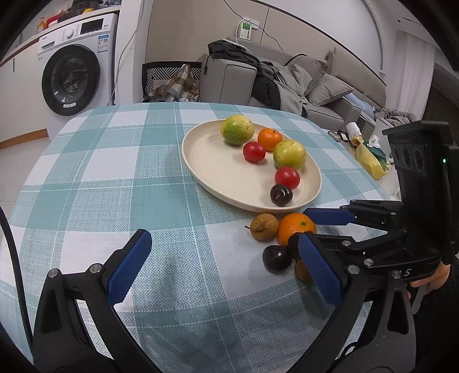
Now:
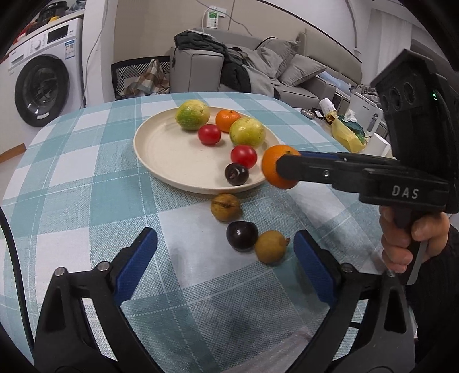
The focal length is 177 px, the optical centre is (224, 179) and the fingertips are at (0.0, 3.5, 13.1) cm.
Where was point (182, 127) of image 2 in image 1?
[226, 140]
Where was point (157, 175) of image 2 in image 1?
[206, 186]
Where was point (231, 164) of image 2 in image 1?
[277, 185]
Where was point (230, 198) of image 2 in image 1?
[269, 220]
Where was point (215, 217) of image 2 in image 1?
[254, 236]
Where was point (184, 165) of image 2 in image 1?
[230, 180]
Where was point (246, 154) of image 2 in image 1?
[290, 176]
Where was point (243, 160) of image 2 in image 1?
[287, 182]
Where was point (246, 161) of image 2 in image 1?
[289, 184]
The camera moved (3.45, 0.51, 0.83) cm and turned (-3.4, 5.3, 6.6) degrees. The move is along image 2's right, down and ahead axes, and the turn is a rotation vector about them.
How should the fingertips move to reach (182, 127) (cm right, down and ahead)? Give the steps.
Same point in image 1: (226, 140)
Lens distortion: too large to triangulate
Depth by eye ≈ 25.4 cm
Right of the camera ≈ -6.4 cm
Down from the camera ≈ -7.9 cm
From the fingertips = (right, down, depth) - fingertips = (-6.4, -7.9, 25.4) - (0.0, 3.5, 13.1) = (-6.4, -11.4, 12.3) cm
Would closing now pinch that exact spot? no
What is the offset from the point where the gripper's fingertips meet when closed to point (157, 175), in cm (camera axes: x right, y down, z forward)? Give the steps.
Same point in image 1: (206, 186)
Lens distortion: too large to triangulate
Depth by eye ≈ 15.7 cm
Right of the camera ≈ -6.2 cm
Down from the camera ≈ -0.4 cm
From the fingertips = (right, down, depth) - fingertips = (-6.2, -0.4, 15.7) - (0.0, 3.5, 13.1) = (-6.2, -3.9, 2.6) cm
Would closing now pinch that exact spot? no
